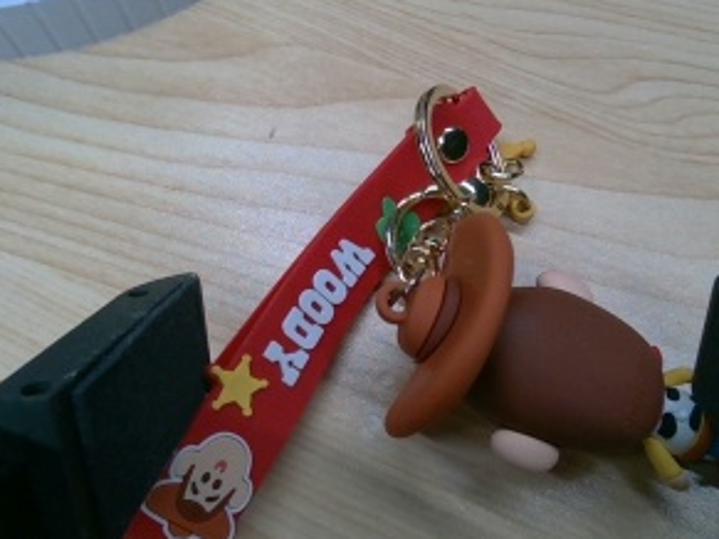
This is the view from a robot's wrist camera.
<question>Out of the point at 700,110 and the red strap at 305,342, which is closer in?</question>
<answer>the red strap at 305,342</answer>
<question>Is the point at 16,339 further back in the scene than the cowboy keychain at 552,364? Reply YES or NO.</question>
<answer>YES</answer>
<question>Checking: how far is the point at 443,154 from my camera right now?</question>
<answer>4.6 inches</answer>
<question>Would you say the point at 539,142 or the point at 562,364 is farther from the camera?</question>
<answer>the point at 539,142</answer>
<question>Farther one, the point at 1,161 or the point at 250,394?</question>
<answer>the point at 1,161</answer>
